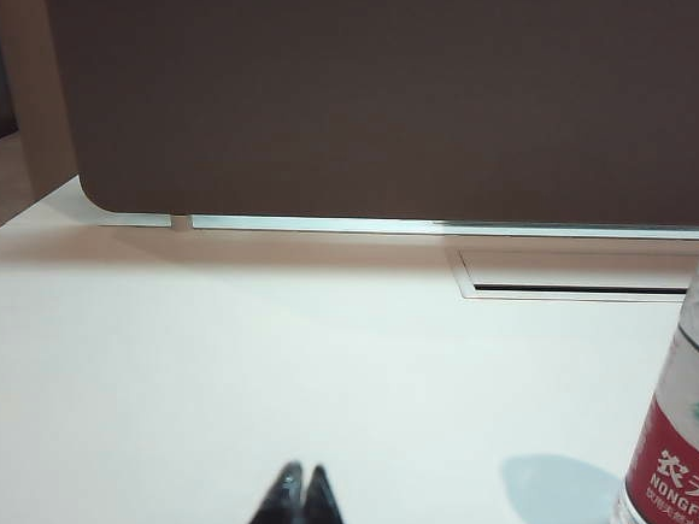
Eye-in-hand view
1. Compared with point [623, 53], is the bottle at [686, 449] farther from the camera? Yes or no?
No
